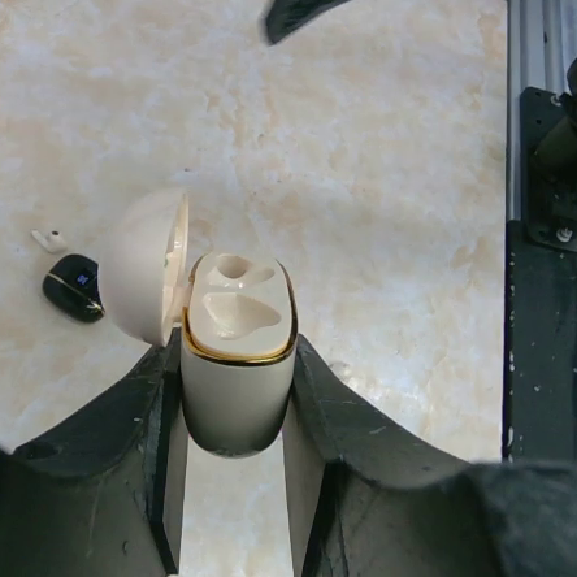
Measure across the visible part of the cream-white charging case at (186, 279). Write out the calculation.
Real size ≈ 5.5 cm
Opposite edges: (134, 205), (282, 417)
Apparent size = √((282 - 134)² + (417 - 205)²) = 259 px
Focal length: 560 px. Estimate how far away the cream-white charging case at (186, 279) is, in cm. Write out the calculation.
Depth = focal length · real size / apparent size = 560 · 5.5 / 259 = 11.9 cm
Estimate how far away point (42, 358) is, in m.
0.41
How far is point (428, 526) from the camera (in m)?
0.04
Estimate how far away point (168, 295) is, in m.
0.12
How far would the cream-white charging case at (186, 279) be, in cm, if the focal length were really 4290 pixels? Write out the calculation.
Depth = focal length · real size / apparent size = 4290 · 5.5 / 259 = 91.1 cm
